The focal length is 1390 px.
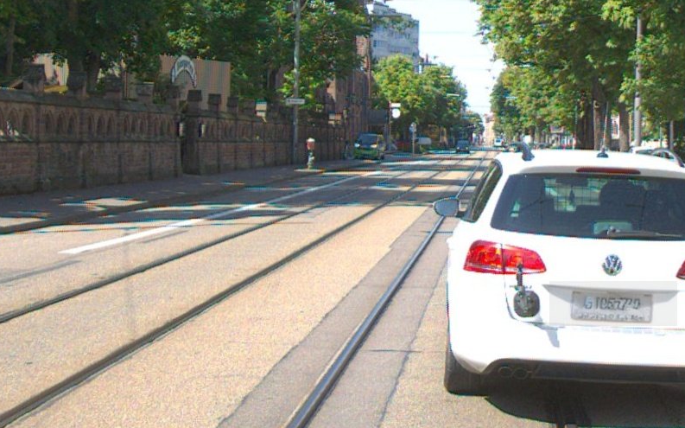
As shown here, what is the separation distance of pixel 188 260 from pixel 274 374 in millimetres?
8365

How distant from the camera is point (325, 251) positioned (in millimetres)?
19410

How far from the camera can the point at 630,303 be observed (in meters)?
7.10

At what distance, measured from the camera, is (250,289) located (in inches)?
565

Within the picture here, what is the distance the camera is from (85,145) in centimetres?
3628

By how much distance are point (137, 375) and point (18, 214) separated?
1773 cm

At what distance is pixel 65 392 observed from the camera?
28.1 ft

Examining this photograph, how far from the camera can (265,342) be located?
1052 centimetres

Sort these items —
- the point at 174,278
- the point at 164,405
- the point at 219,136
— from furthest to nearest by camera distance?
the point at 219,136, the point at 174,278, the point at 164,405

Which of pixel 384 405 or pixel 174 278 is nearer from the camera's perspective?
pixel 384 405

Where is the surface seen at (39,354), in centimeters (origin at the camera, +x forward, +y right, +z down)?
(991, -211, 93)

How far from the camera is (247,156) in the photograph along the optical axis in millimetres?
59779

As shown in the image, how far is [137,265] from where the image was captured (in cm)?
1673

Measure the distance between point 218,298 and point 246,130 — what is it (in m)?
46.4

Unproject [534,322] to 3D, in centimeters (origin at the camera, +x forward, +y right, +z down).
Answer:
(706, 97, 53)

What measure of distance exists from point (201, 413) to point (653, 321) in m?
2.52

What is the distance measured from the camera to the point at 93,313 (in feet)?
39.2

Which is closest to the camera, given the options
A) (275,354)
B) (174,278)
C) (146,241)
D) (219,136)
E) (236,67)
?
(275,354)

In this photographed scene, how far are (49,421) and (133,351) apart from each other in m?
2.66

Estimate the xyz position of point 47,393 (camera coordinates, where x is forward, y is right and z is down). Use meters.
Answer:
(8.47, -1.75, 1.02)

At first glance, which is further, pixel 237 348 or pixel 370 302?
pixel 370 302

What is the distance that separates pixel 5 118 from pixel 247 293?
1837 centimetres

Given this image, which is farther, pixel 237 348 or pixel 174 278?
pixel 174 278
